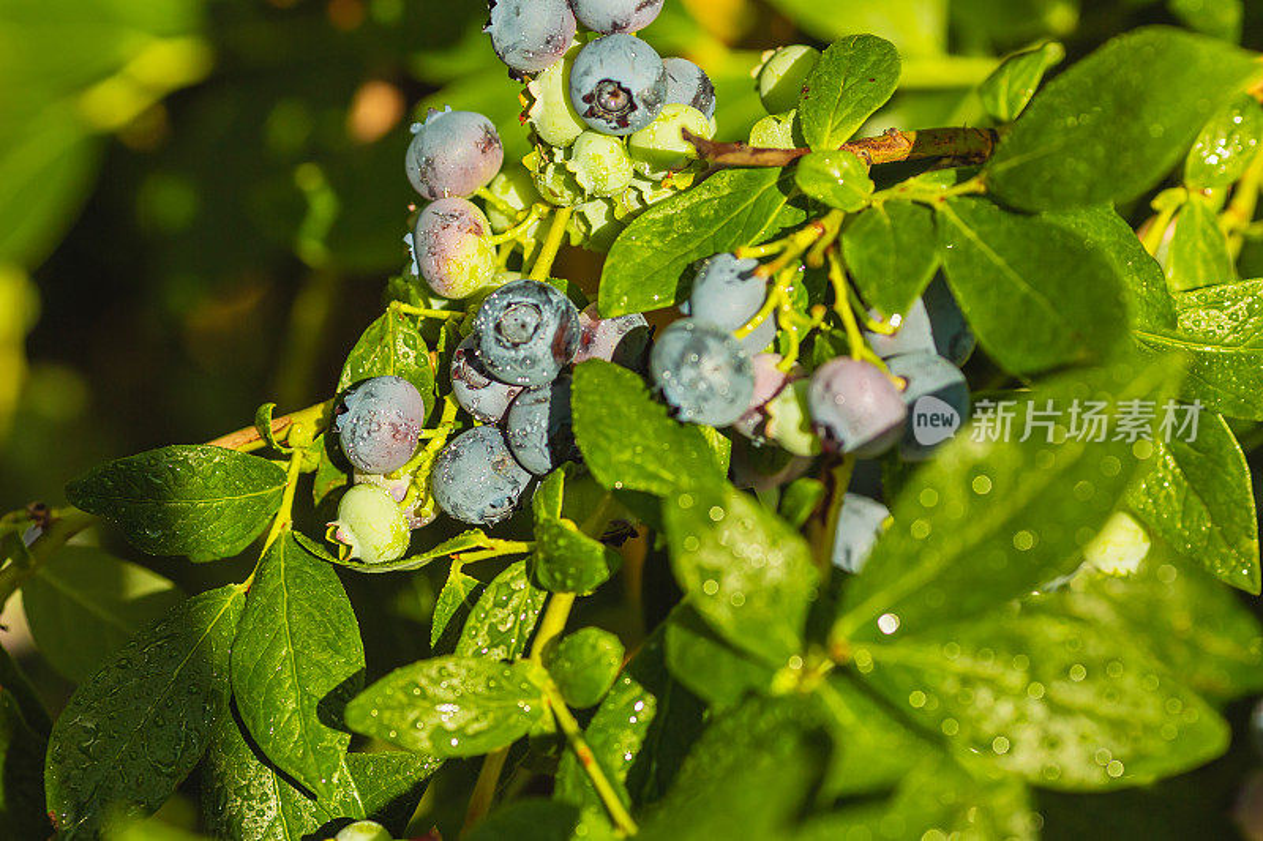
What's the distance to the leaf with water droplets near [1049, 701] from the camera position (millimetres)?
181 millimetres

Give an estimate of the overall length of the leaf with water droplets near [1049, 701]. Use millimetres.
43 millimetres

Please tell me how long the blueberry near [930, 401] is. Use millimetres.
13 millimetres

